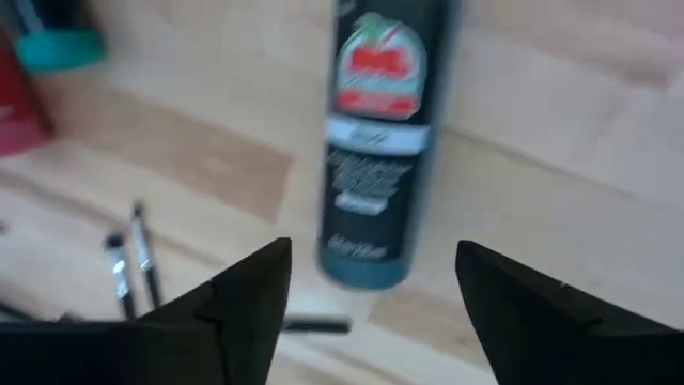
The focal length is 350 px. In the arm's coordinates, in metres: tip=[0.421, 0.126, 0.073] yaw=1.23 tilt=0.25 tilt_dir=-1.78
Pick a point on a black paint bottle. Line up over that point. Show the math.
Black paint bottle: at (379, 139)
Going straight down, the gripper lands at: (390, 207)
Offset right in the picture ≈ -0.006 m
Offset up in the picture ≈ 0.028 m
Picture right, in the arm's axes = (cos(yaw), sin(yaw)) = (cos(1.23), sin(1.23)) = (0.334, 0.942)
Picture up, in the arm's axes = (-sin(yaw), cos(yaw)) = (-0.942, 0.334)
Move = offset right × picture right + offset up × picture up = -0.006 × (0.334, 0.942) + 0.028 × (-0.942, 0.334) = (-0.028, 0.004) m
Goal = tip + move = (0.421, 0.126) + (-0.028, 0.004) = (0.393, 0.130) m
Length of the move = √((-0.028)² + 0.004²) = 0.028 m
Lined up already (within 0.02 m)? 0.028 ≥ 0.02, so no
